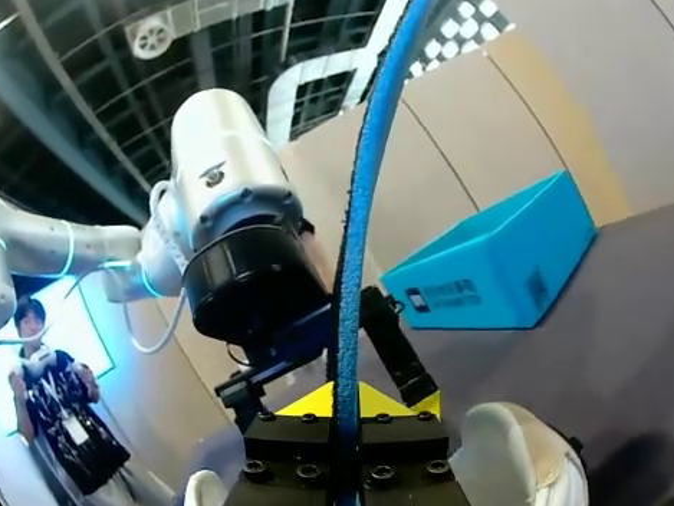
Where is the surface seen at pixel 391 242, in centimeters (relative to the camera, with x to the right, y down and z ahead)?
(34.5, -7.0, 189.6)

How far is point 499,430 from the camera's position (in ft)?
0.295

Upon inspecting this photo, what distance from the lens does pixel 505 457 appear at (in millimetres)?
84

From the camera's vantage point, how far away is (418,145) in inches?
75.94

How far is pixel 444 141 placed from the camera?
191.2 cm

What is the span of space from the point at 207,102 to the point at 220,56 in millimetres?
5486

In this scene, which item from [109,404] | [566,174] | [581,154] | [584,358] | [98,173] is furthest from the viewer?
[98,173]

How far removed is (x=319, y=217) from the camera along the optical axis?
6.030 ft

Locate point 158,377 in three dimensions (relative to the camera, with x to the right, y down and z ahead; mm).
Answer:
(-1114, 745, 1523)

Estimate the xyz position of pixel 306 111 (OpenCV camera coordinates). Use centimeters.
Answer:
(-66.6, -306.5, 602.5)

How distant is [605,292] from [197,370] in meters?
1.980

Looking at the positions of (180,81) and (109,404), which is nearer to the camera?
(109,404)

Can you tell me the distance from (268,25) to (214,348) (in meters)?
5.249

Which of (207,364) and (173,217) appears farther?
(207,364)

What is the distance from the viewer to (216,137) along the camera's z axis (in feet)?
0.752

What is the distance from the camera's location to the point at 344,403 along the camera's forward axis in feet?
0.278

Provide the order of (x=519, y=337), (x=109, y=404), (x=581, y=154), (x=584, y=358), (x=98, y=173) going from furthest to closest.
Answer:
(x=98, y=173) > (x=581, y=154) > (x=109, y=404) > (x=519, y=337) > (x=584, y=358)

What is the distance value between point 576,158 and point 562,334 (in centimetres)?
220.0

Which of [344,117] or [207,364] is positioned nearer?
[207,364]

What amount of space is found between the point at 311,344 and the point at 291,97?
20.255 ft

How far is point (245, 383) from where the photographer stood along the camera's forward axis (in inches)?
7.06

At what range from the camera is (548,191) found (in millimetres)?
392

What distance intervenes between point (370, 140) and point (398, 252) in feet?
6.080
